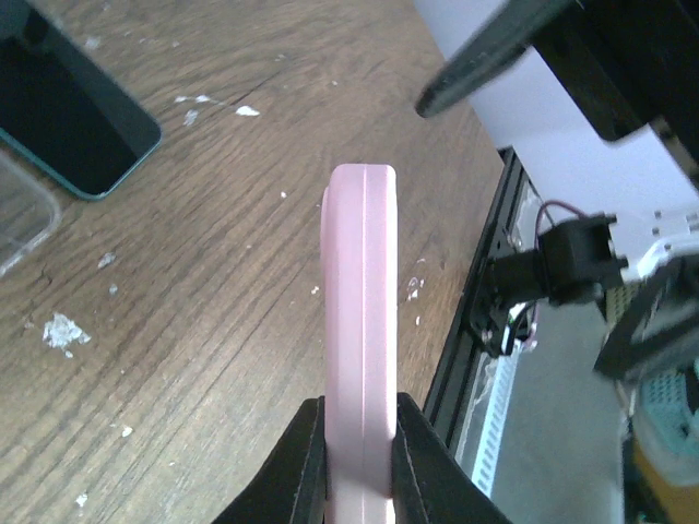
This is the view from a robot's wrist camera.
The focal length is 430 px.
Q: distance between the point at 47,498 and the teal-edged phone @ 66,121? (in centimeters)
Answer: 18.5
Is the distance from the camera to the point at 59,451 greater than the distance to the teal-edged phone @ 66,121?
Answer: No
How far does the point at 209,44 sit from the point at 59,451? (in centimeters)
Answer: 28.2
